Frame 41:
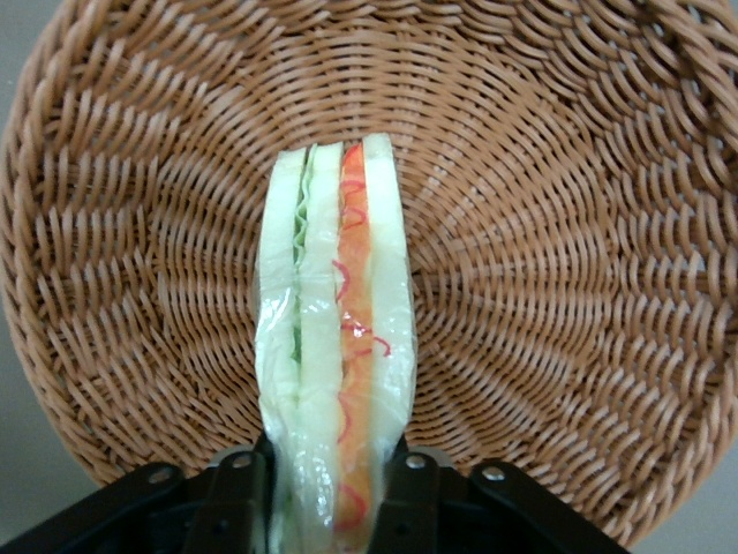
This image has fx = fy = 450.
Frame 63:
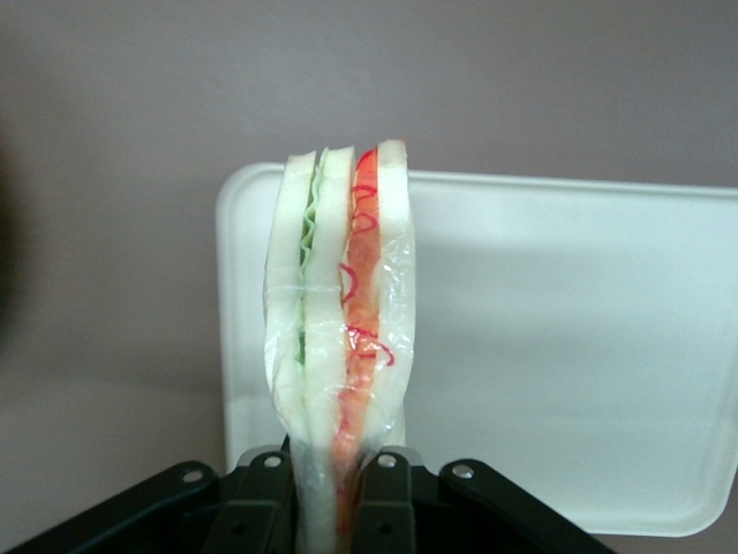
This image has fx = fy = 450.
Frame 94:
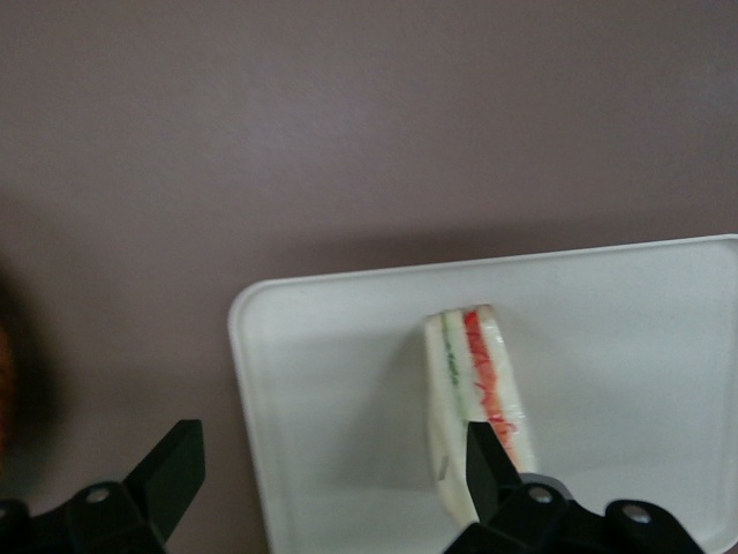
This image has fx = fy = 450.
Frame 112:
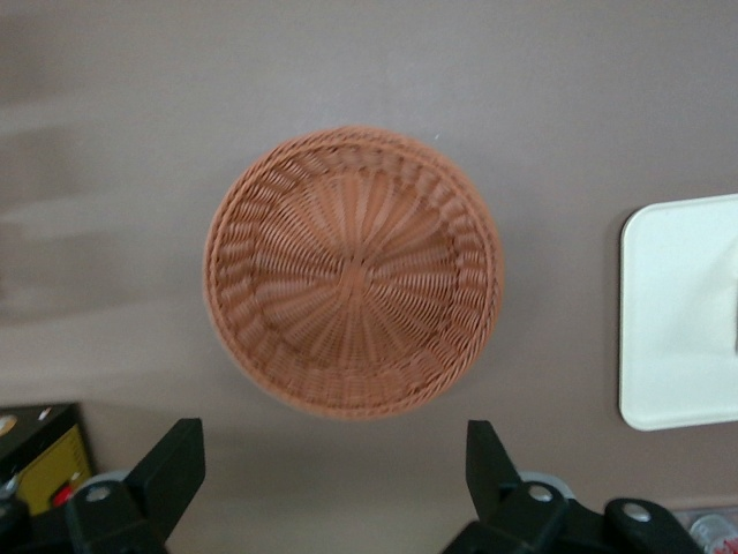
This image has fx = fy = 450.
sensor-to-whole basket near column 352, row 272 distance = 47.7 cm
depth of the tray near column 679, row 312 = 49.9 cm
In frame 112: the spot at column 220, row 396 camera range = 53.0 cm
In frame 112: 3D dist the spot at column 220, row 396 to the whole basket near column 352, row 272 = 22.2 cm
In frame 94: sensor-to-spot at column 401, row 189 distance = 30.2 cm
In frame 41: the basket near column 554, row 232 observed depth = 19.3 cm
